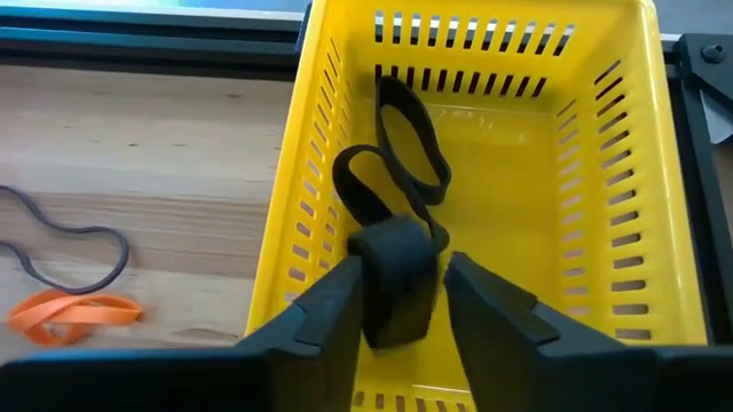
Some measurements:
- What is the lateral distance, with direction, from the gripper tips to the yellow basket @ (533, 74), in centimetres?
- 6 centimetres right
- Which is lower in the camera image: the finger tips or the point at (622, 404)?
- The point at (622, 404)
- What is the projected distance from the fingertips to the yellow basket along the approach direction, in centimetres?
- Approximately 7 centimetres
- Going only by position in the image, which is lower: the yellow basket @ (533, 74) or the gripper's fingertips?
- The gripper's fingertips
